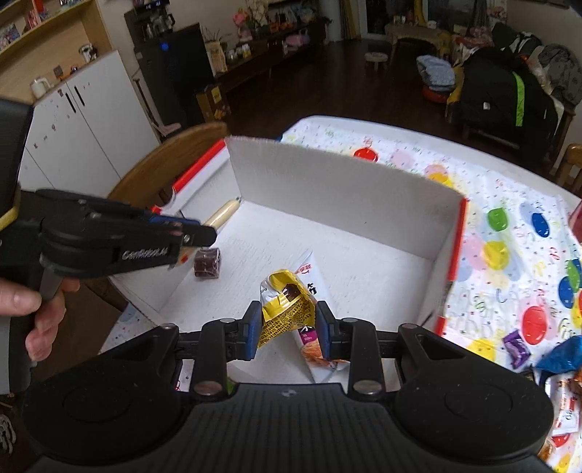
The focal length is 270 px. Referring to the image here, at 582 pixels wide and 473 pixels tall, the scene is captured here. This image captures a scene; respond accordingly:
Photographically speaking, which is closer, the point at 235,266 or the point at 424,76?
the point at 235,266

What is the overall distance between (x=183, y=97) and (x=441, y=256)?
2.150 metres

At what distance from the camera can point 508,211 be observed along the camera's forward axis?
309 mm

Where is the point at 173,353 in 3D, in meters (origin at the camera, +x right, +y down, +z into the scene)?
(-0.036, 0.035, 0.076)

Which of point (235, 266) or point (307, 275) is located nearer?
point (307, 275)

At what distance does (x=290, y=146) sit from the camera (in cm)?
27.7

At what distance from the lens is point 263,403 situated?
0.051m

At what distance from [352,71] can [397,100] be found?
882 millimetres

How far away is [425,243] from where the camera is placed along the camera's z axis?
0.272 m

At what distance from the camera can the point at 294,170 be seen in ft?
0.985

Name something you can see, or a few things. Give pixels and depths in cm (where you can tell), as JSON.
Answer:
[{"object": "white-and-pink packet", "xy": [313, 277], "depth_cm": 25.6}, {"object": "balloon-print tablecloth", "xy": [509, 226], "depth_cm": 29.3}, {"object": "yellow snack packet", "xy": [286, 304], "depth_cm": 13.8}, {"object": "small dark wrapped sweet", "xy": [207, 263], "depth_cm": 30.8}, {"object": "box", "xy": [327, 175], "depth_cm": 28.0}, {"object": "sausage stick", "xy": [222, 215]}]

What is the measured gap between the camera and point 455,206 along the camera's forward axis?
0.704 feet

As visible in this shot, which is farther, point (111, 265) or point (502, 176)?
point (502, 176)

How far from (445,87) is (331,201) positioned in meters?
2.298

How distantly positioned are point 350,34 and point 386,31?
137.8 cm

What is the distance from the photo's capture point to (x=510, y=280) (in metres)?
0.250

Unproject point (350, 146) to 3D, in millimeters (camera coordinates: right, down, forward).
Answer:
(108, -165, 438)

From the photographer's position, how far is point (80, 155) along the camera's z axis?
4.098 ft
